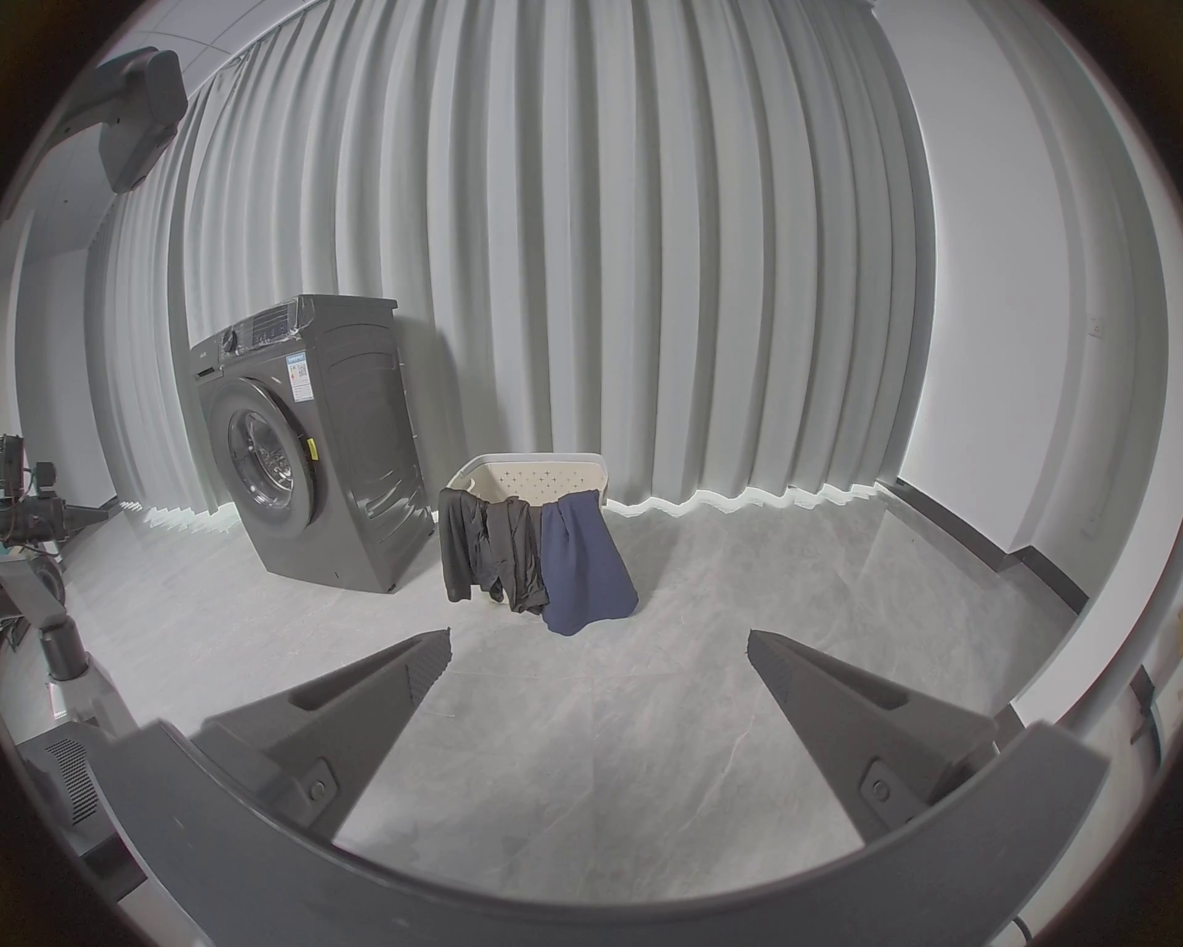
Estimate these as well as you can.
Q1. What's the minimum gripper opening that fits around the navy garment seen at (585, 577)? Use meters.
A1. About 0.171 meters across.

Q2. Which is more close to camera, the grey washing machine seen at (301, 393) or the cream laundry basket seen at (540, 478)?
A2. The grey washing machine is nearer.

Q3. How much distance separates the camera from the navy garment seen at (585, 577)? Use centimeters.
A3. I'd say 70.2 centimeters.

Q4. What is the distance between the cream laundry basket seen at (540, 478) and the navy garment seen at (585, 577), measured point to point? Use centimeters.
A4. Just about 34.0 centimeters.

